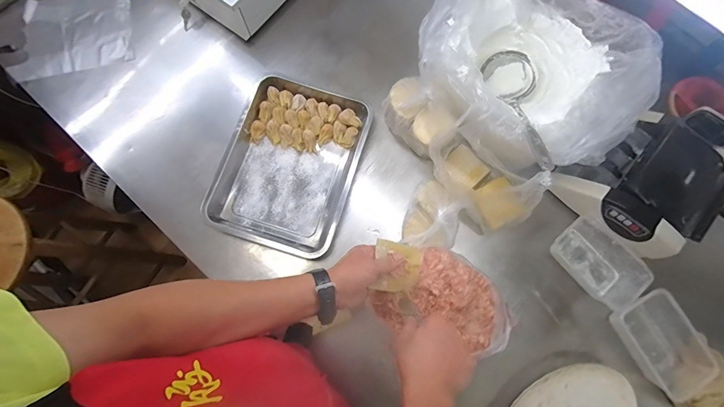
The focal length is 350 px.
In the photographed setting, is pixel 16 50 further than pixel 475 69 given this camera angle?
Yes

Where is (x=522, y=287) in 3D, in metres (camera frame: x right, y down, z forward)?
(0.312, 0.164, 0.686)

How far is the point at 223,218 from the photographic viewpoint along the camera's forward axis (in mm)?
699

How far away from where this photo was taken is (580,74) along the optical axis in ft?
1.968

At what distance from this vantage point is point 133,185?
2.421 ft

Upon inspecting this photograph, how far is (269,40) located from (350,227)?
1.508 ft

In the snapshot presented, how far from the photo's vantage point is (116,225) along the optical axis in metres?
1.360

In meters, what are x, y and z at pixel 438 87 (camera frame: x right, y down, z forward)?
(0.132, -0.201, 0.610)

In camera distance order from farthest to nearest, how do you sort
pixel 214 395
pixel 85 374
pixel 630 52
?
pixel 630 52 > pixel 214 395 > pixel 85 374

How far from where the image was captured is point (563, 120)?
0.573 meters

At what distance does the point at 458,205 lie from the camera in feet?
2.194

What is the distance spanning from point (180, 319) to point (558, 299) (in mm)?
666

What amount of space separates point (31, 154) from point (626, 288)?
64.46 inches

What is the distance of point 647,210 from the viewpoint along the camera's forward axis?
1.971 feet

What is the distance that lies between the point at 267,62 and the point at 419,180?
426 mm

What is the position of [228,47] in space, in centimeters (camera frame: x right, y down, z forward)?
(-30.7, -36.0, 81.0)

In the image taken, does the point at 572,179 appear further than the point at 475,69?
Yes

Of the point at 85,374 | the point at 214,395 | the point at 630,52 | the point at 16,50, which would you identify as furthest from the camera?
the point at 16,50

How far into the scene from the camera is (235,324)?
16.70 inches

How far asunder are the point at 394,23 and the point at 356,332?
66.2cm

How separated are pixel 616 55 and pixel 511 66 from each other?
16.5 cm

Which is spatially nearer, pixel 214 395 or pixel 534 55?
pixel 214 395

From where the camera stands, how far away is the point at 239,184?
71.6 cm
